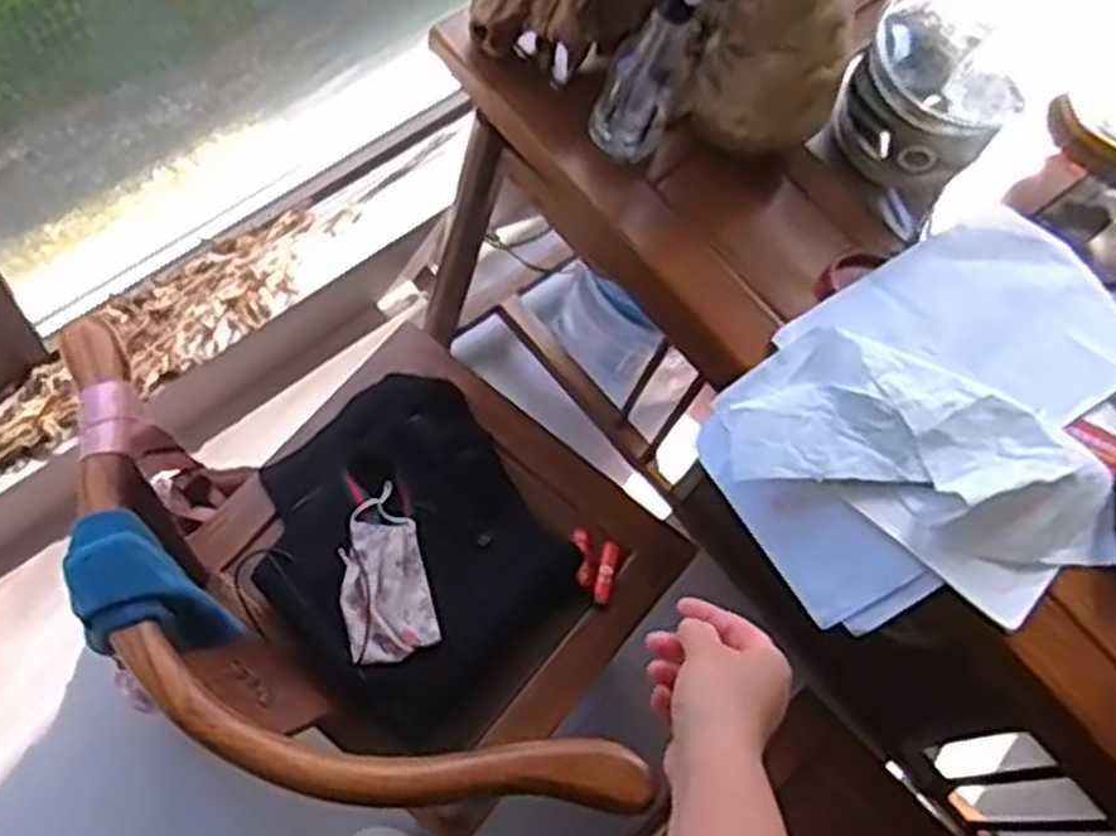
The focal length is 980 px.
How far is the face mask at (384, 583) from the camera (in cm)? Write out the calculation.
Edge pixels: (349, 478), (389, 665)
Physical span ≈ 19.6 cm
Span in the image = √((389 - 349)² + (665 - 478)²) = 191 px
Distance = focal length · physical span / span in the image = 980 · 19.6 / 191 = 100.6 cm
